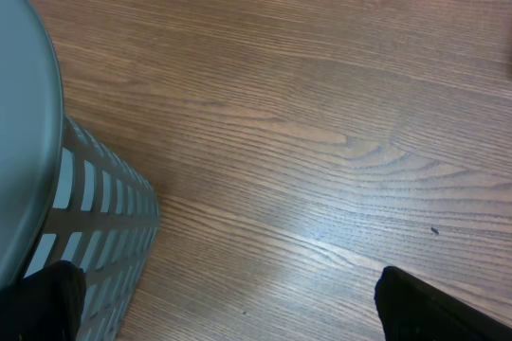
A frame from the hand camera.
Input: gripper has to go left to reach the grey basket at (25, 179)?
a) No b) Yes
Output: b
